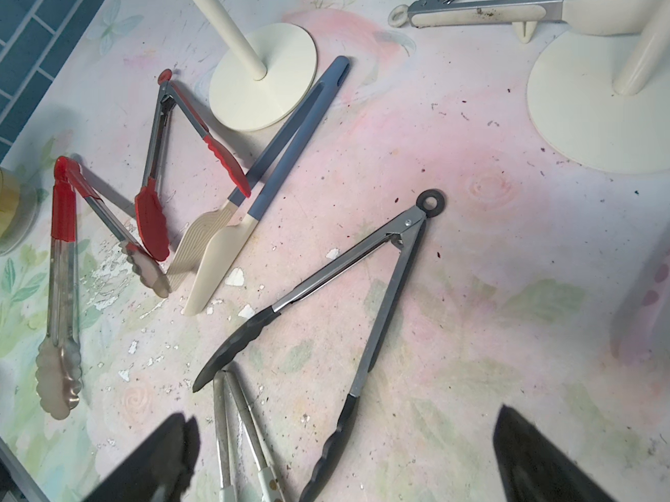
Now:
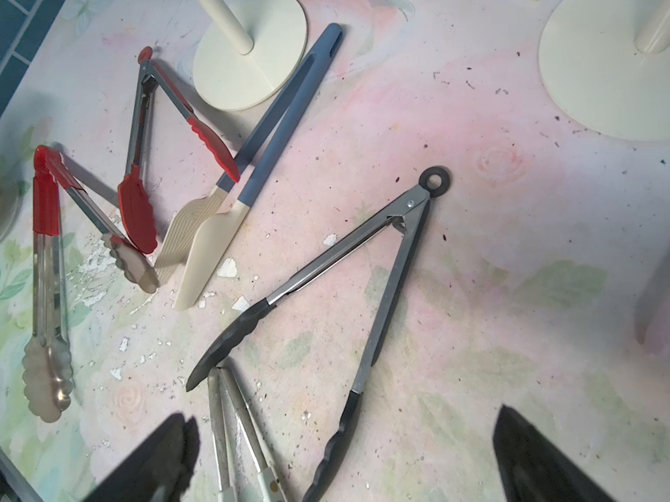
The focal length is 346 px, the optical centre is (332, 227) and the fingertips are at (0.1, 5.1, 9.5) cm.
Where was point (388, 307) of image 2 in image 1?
[385, 317]
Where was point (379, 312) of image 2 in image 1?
[376, 322]
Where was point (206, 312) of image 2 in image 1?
[213, 318]
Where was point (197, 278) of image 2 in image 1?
[206, 285]
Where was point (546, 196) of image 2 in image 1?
[532, 220]
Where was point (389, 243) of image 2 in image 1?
[387, 258]
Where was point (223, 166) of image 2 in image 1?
[236, 182]
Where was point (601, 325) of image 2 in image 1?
[580, 339]
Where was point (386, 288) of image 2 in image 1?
[383, 300]
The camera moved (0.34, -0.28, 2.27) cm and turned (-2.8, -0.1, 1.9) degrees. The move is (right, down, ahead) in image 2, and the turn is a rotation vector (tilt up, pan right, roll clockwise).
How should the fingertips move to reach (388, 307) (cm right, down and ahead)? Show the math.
Same point in image 1: (385, 317)
Lens distortion: small
Corrected for the turn = (385, 317) rotated by (2.8, 0.1, -1.9) degrees = (388, 297)
Shift in y = 297 − 307 = -10 px
Pixels from centre = 297 − 227 = 70 px
Depth = (focal length × move down − pixels from centre × move ahead) / shift = (346 × (-0.28) − 70 × 2.27) / (-10) = (-96.88 − 158.9) / (-10) = -255.78 / (-10) = 25.6 cm
Right of the camera ≈ 4.1 cm
Down from the camera ≈ 5.5 cm
Offset = (right, down, depth) − fingertips = (4.1, 5.5, 25.6) − (0.1, 5.1, 9.5) = (4.0, 0.4, 16.1) cm
Between the fingers? no
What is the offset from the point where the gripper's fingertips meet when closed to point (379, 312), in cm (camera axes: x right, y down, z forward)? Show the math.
Same point in image 1: (376, 322)
Lens distortion: small
Corrected for the turn = (376, 322) rotated by (2.8, 0.1, -1.9) degrees = (379, 303)
Shift in y = 303 − 312 = -9 px, too small to triangulate
Estimated depth ≈ 25.6 cm
Right of the camera ≈ 3.5 cm
Down from the camera ≈ 5.9 cm
Offset = (right, down, depth) − fingertips = (3.5, 5.9, 25.6) − (0.1, 5.1, 9.5) = (3.4, 0.8, 16.1) cm
Between the fingers? no
